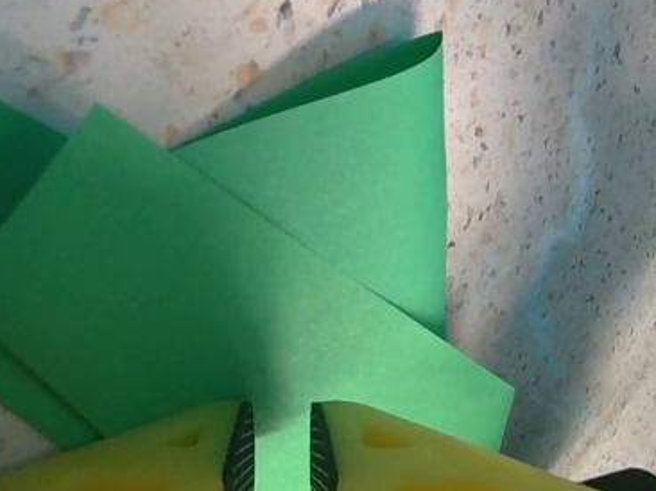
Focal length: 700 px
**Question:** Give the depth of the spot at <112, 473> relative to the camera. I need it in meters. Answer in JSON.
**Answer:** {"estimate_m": 0.070}

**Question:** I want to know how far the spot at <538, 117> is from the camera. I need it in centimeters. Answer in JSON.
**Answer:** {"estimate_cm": 13.7}

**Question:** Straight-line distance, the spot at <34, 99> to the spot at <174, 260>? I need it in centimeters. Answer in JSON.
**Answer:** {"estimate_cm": 2.4}

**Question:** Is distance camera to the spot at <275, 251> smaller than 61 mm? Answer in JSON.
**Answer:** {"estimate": false}

